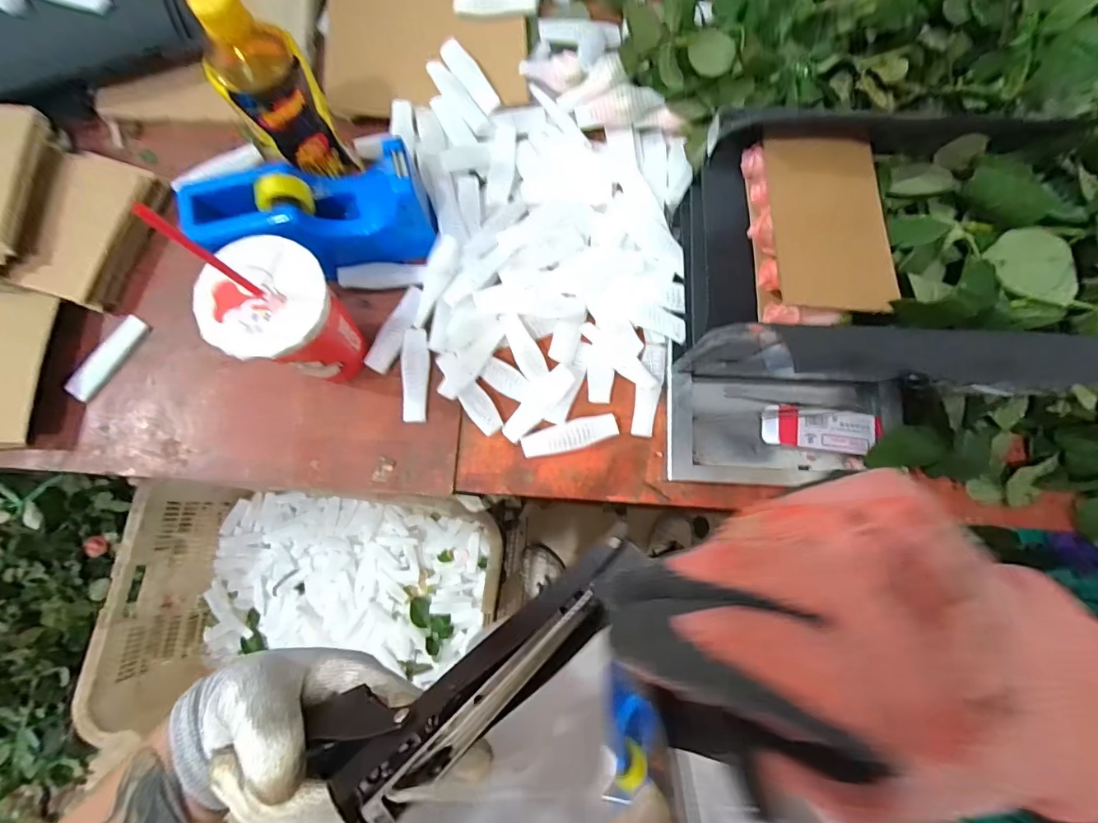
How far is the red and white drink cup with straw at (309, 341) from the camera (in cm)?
37.5
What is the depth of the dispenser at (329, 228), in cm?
43.9
